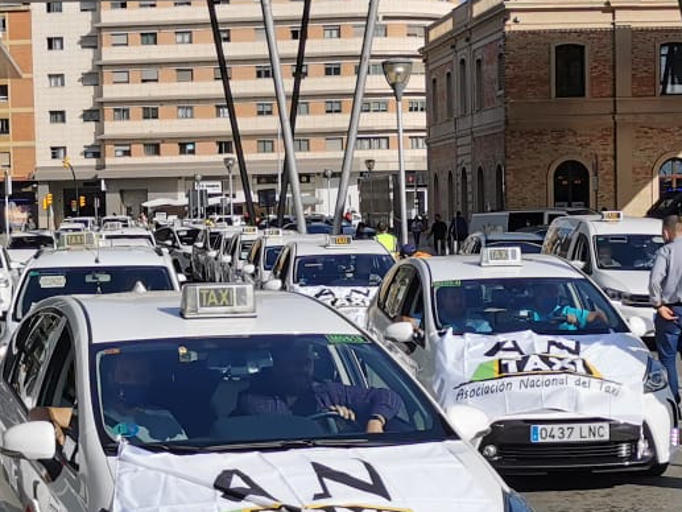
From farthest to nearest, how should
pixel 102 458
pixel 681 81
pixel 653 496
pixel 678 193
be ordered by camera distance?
pixel 681 81 > pixel 678 193 > pixel 653 496 > pixel 102 458

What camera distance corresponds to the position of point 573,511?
36.2 feet

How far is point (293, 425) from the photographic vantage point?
687cm

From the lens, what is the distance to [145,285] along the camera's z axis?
1908cm

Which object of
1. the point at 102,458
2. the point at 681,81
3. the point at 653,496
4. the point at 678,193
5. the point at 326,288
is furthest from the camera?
the point at 681,81

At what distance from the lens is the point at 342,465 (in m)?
6.30

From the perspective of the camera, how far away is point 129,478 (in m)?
6.16

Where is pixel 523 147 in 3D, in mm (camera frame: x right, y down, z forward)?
(6348, -3787, 61883)

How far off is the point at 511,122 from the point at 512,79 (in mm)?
1478

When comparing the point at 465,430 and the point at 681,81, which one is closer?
the point at 465,430

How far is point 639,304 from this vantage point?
23.0m

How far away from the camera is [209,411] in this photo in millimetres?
6943

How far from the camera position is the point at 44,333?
27.6ft

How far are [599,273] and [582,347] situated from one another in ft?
41.9

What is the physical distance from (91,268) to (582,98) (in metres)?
44.7

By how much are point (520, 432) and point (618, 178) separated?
50785 mm

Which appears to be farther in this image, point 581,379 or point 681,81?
point 681,81

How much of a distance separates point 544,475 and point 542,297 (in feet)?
5.26

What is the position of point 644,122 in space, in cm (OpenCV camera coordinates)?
(1051, -462, 6156)

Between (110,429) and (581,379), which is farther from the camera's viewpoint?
(581,379)

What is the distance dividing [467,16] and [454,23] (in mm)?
2708

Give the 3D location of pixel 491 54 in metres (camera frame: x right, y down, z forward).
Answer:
(5.46, -7.31, 64.62)

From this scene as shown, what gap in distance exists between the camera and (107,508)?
603 centimetres
